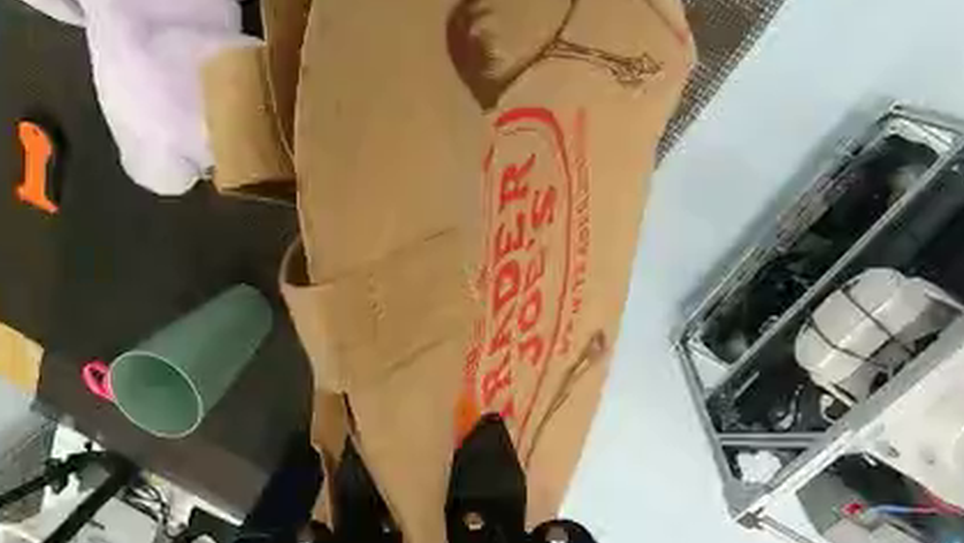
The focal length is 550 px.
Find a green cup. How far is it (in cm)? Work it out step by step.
Position in the image: (226, 327)
Edges: (126, 414), (273, 316)
Size in pixels = sqrt((273 - 126)^2 + (414 - 316)^2) = 177 px
Actual size ≈ 16.9 cm
Distance = focal length * actual size / size in pixels = 550 * 16.9 / 177 = 52.5 cm
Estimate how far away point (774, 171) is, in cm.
104.3
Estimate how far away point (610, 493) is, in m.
1.464
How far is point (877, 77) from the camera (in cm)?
94.0
